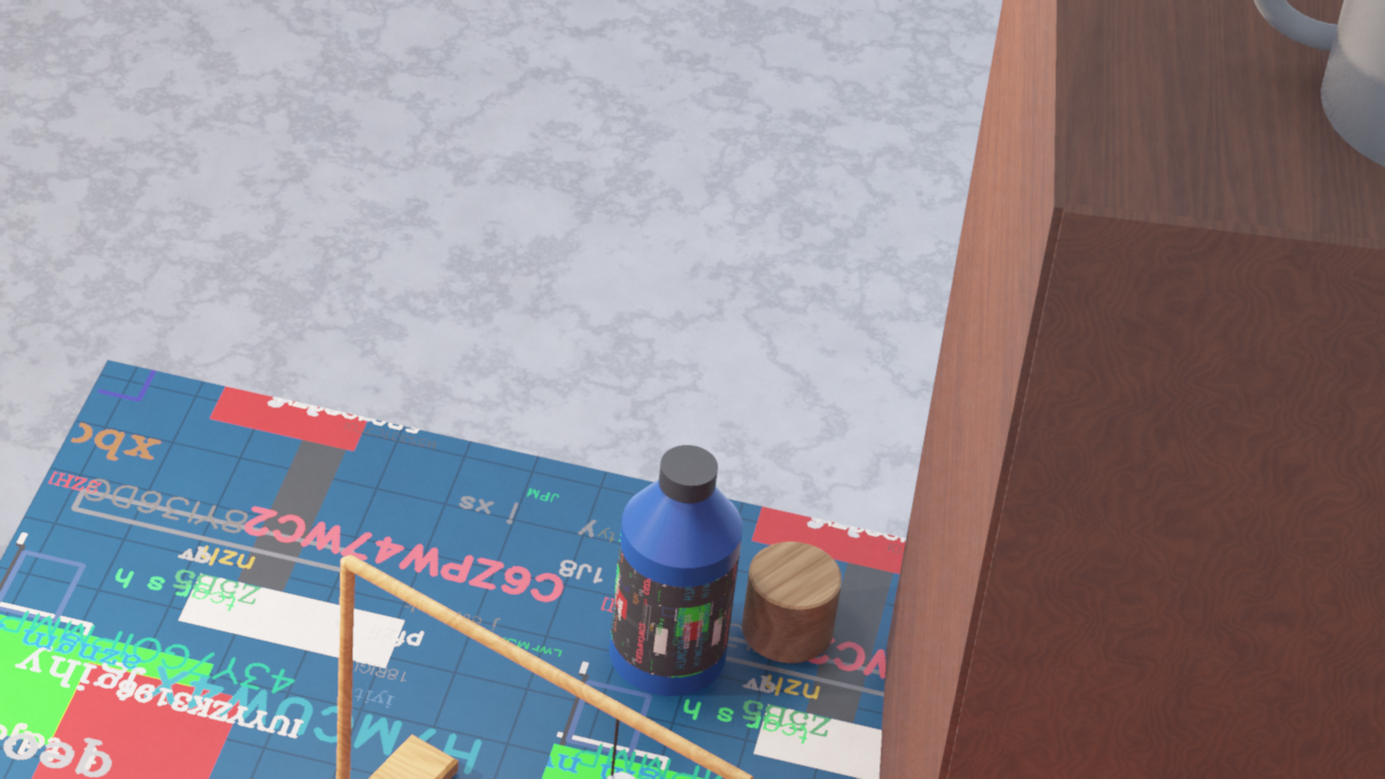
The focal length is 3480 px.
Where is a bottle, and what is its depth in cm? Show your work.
Position in the image: (676, 577)
Opposite edges: (618, 563), (736, 576)
Size in the image = √((736 − 618)² + (576 − 563)²) = 119 px
Physical size ≈ 6.2 cm
Distance from the camera = focal length × physical size ÷ size in the image = 3480 × 6.2 ÷ 119 = 181.3 cm
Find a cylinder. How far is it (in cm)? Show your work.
Position in the image: (790, 602)
Opposite edges: (781, 661), (800, 542)
Size in the image = √((800 − 781)² + (661 − 542)²) = 121 px
Physical size ≈ 6.5 cm
Distance from the camera = focal length × physical size ÷ size in the image = 3480 × 6.5 ÷ 121 = 186.9 cm
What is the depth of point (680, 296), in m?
3.418
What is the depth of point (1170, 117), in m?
1.270
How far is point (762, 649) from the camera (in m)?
1.890
